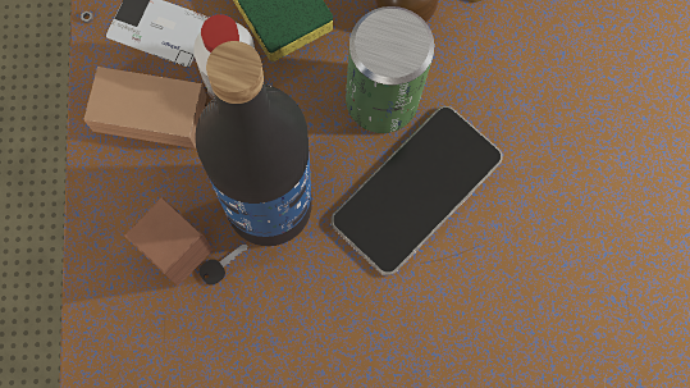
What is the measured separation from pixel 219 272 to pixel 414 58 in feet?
0.808

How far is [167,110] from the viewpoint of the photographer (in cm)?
73.4

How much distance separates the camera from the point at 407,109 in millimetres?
720

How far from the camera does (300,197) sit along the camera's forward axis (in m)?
0.639

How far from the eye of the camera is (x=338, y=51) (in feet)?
2.581

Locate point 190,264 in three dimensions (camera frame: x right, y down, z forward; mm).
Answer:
(-130, 59, 705)

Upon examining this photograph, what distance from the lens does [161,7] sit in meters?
0.794

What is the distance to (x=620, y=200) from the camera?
756mm

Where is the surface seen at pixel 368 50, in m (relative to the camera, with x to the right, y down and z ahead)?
(0.018, -0.110, 0.655)

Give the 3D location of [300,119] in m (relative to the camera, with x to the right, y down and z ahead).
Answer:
(-0.030, -0.049, 0.562)

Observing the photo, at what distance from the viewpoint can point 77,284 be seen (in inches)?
28.53

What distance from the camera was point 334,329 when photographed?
0.720 metres

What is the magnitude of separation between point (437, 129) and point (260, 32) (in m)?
0.181

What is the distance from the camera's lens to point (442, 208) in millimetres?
742
